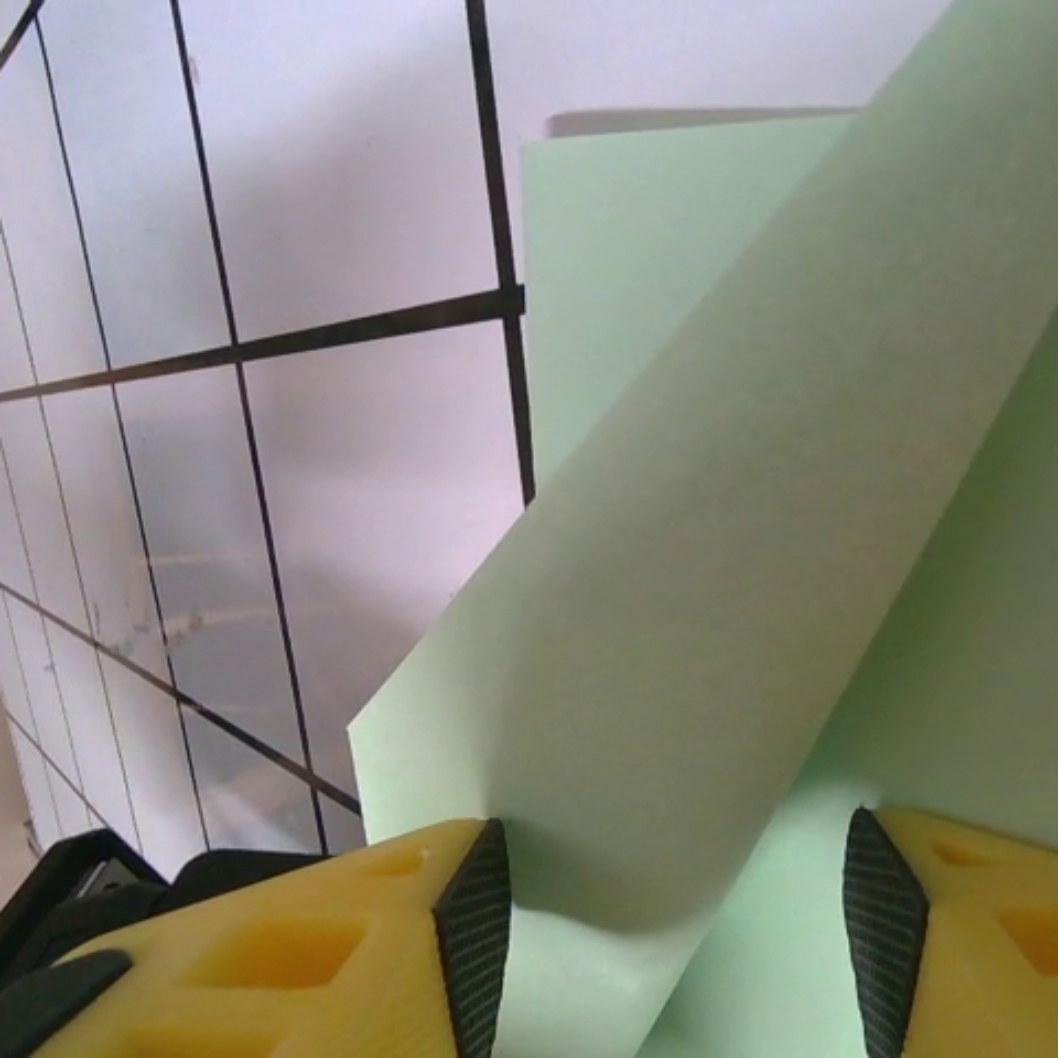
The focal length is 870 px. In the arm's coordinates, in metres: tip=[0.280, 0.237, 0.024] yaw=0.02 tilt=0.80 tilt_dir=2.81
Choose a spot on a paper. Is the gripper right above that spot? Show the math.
Paper: at (624, 693)
Going straight down, the gripper lands at: (679, 859)
Offset right in the picture: about -0.004 m
Offset up in the picture: about 0.020 m
Picture right, in the arm's axes = (cos(yaw), sin(yaw)) = (cos(0.02), sin(0.02)) = (1.000, 0.020)
Picture up, in the arm's axes = (-sin(yaw), cos(yaw)) = (-0.020, 1.000)
Move = offset right * picture right + offset up * picture up = -0.004 * (1.000, 0.020) + 0.020 * (-0.020, 1.000) = (-0.004, 0.020) m
Goal = tip + move = (0.280, 0.237) + (-0.004, 0.020) = (0.276, 0.257) m
Length of the move = sqrt((-0.004)^2 + 0.020^2) = 0.02040 m
Lined up (within 0.02 m)? 0.02040 >= 0.02, so no
